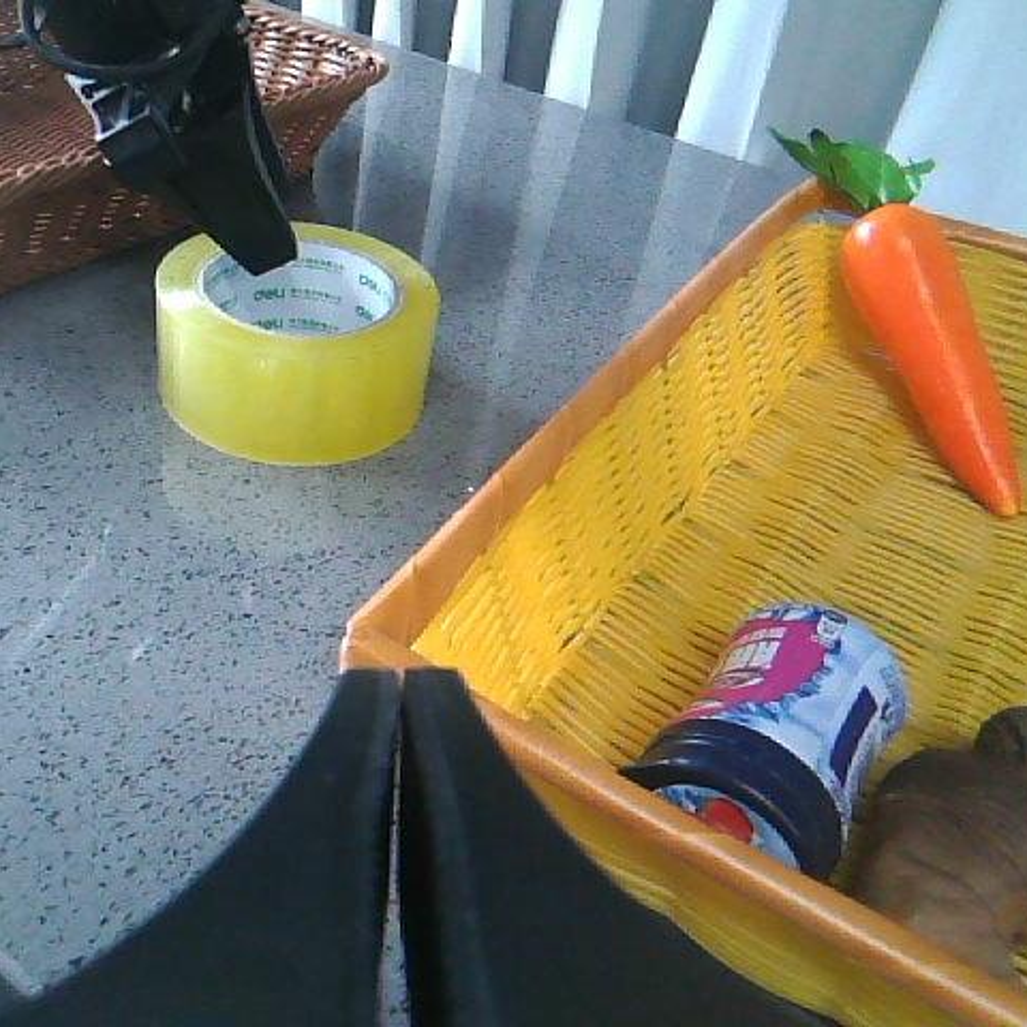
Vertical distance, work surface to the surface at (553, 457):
3 inches
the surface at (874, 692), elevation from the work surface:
2 inches
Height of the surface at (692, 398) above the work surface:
2 inches
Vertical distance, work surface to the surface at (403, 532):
0 inches
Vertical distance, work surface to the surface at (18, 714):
0 inches
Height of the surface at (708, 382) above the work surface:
2 inches
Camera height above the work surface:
10 inches
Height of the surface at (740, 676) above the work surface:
2 inches
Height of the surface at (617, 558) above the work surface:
1 inch
